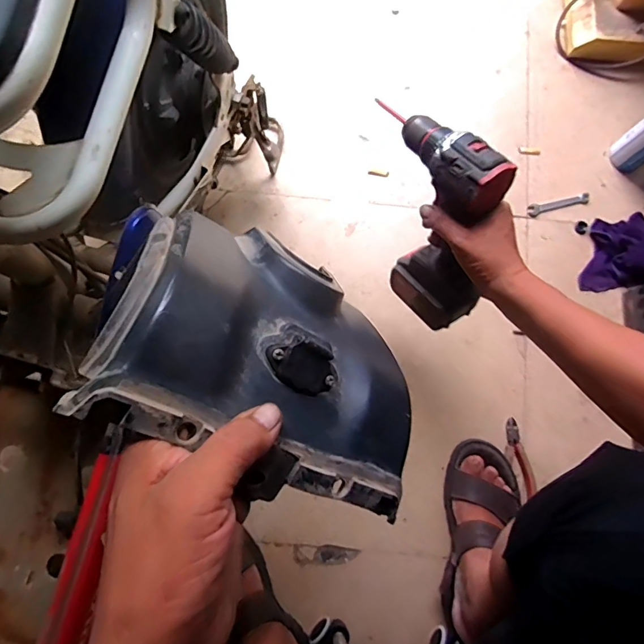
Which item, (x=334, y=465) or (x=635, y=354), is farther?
(x=635, y=354)

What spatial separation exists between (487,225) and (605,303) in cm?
53.2

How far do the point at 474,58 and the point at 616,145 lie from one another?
32.2cm

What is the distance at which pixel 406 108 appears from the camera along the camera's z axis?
89.4 centimetres

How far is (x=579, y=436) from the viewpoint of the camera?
77.1 cm

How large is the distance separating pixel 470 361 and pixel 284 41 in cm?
74.6

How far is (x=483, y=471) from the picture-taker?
0.73m

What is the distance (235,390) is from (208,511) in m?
0.07

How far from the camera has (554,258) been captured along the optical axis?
0.83 m

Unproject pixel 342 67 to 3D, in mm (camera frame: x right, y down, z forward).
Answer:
(42, -518, 915)

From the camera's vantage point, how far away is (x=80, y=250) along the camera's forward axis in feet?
1.74

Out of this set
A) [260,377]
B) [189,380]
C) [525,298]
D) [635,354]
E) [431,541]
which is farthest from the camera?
[431,541]

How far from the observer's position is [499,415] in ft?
2.59

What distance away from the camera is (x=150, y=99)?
0.53m

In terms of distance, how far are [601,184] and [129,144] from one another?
2.734 feet

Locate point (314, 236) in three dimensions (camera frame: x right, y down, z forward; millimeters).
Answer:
(-14, -152, 804)

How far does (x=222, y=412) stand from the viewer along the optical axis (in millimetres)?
234

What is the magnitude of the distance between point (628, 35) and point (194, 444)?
107.7 centimetres

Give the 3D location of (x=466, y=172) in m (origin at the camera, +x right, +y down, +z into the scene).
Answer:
(0.146, -0.152, 0.456)

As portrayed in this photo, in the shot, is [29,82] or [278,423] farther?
[29,82]

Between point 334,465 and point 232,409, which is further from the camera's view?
point 334,465

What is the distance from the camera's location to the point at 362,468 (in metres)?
0.27

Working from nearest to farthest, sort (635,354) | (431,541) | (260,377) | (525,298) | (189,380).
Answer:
(189,380) → (260,377) → (635,354) → (525,298) → (431,541)
